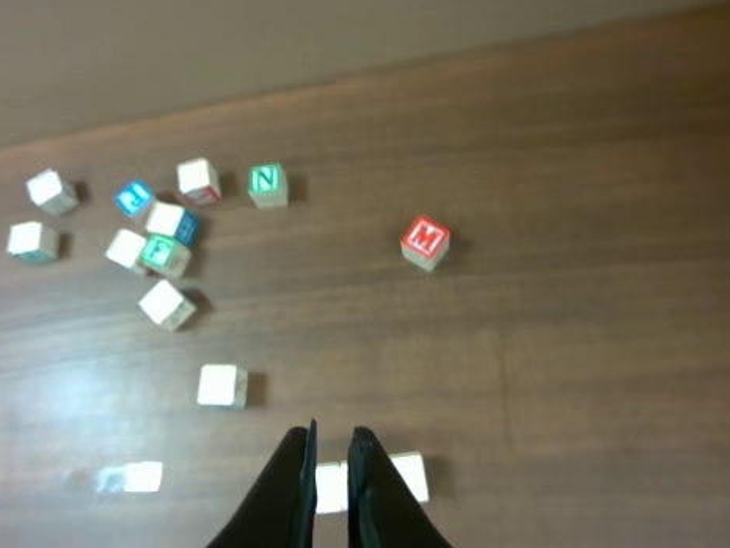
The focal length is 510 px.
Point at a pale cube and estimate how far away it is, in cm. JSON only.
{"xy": [33, 239], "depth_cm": 50.4}
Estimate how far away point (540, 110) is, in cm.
48.1
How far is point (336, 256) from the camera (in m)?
0.465
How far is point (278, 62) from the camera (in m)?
0.518
